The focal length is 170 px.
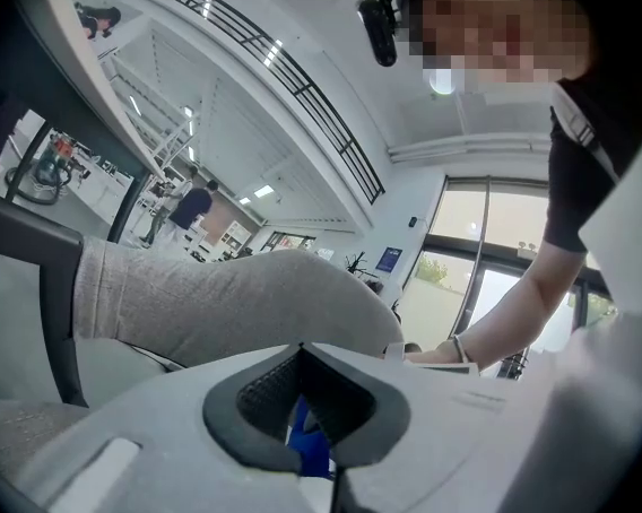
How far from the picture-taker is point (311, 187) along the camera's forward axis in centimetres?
344.7

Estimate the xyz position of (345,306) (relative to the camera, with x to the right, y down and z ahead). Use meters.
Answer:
(0.043, 0.087, 0.290)

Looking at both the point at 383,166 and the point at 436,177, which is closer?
the point at 436,177

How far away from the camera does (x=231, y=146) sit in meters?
3.421

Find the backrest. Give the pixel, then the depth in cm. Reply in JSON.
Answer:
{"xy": [227, 303], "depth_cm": 21.0}

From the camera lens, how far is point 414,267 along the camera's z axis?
271.7 cm

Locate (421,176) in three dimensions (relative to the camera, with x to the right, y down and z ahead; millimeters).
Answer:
(2271, -1787, 3429)

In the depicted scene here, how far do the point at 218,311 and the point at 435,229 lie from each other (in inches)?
141.39

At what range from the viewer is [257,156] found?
3.363m

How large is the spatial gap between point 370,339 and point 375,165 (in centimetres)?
430.1

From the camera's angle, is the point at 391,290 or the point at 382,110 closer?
the point at 391,290

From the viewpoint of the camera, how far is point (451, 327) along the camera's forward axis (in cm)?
195.6

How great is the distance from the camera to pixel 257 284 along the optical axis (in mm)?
240

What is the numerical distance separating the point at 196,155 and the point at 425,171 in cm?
692.3

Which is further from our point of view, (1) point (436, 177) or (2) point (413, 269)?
(1) point (436, 177)

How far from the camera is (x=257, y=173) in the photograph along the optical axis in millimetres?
4070

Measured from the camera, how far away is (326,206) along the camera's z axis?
12.615 ft

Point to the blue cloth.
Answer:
[306,441]

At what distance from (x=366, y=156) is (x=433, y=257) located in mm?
2524
